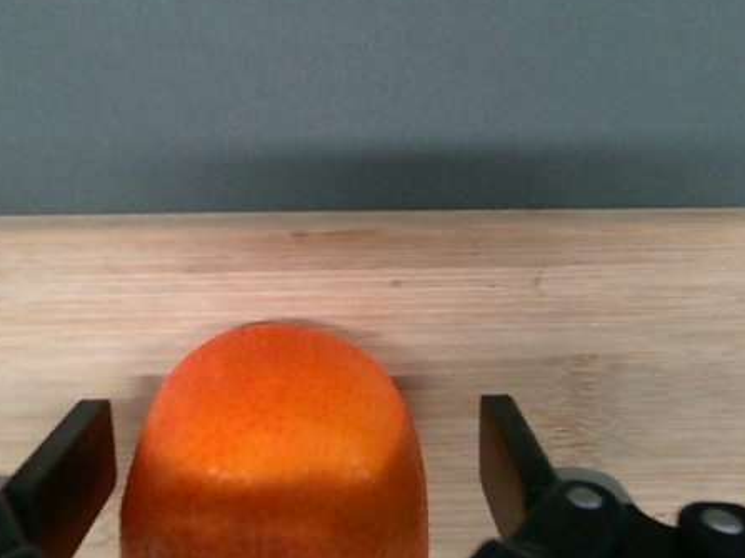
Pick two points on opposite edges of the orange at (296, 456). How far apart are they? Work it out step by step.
Physical span ≈ 6.1 cm
Edge pixels: (135, 456), (420, 456)
Span in pixels = 420 - 135 = 285 px
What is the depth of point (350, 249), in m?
0.160
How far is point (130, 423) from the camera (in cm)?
17.1
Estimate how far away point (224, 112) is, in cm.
16.5
